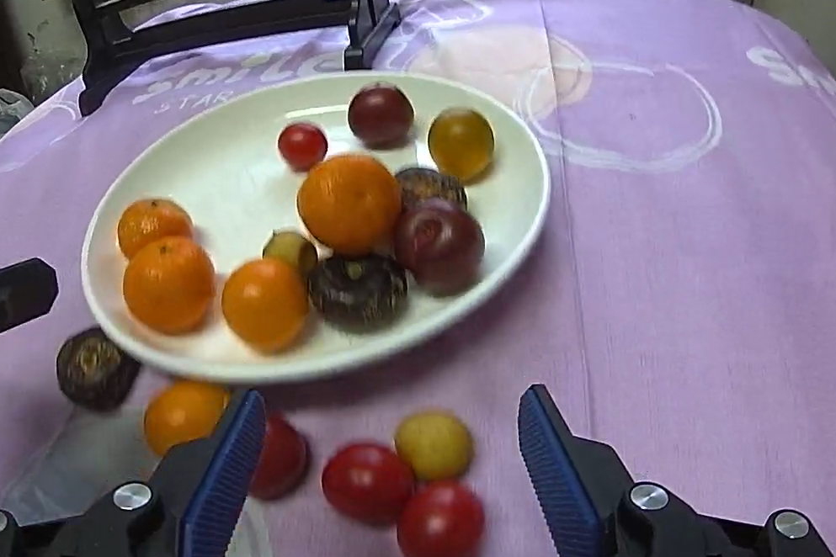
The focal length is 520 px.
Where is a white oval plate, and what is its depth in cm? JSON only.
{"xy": [220, 167], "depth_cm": 33.4}
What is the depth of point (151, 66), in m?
0.565
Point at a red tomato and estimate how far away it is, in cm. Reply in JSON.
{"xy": [439, 531], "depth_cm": 13.9}
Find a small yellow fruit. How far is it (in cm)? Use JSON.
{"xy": [434, 444], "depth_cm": 16.5}
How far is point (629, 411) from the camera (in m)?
0.177
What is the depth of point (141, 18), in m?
1.153
